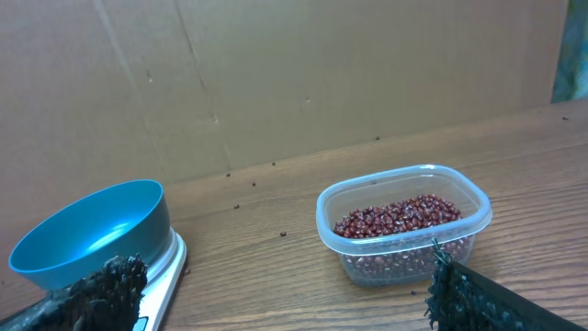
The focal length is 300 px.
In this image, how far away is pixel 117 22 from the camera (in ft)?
1.75

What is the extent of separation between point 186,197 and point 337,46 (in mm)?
406

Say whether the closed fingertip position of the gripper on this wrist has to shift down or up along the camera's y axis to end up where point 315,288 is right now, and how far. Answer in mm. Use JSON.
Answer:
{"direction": "down", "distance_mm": 97}

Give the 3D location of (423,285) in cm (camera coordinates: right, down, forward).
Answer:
(12.8, 11.8, 28.9)

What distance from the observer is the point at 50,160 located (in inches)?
25.41

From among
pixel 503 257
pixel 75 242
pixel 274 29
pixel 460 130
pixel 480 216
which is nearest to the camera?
pixel 480 216

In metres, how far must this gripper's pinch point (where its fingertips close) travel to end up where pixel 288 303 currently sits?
0.24

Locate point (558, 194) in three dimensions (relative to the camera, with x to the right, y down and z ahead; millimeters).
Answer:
(323, 37, 358)

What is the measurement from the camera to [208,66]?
1.853ft

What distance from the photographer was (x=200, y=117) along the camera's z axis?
60.6 centimetres

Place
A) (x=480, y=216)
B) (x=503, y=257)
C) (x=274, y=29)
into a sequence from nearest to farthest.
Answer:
(x=480, y=216)
(x=503, y=257)
(x=274, y=29)

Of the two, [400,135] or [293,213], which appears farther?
[400,135]

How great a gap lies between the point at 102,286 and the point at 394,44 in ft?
1.92

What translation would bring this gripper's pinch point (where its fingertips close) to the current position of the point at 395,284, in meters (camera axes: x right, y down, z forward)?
(0.104, 0.086, 0.202)

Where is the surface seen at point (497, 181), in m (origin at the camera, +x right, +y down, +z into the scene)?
(0.282, 0.024, 0.406)

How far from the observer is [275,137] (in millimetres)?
622

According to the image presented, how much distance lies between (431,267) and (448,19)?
1.503 feet

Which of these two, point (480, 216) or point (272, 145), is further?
point (272, 145)

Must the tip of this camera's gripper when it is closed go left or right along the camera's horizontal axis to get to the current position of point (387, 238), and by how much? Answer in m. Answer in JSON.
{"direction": "right", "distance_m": 0.082}

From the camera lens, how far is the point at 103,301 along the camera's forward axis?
0.239 ft

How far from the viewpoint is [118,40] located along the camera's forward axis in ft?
1.79

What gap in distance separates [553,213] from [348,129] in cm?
35.5

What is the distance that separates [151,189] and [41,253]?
0.459 feet

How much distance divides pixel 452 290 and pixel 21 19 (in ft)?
2.48

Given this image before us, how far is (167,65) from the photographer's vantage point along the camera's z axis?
565 millimetres

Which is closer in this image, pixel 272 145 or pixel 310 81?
pixel 310 81

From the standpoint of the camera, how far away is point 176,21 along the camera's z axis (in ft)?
1.75
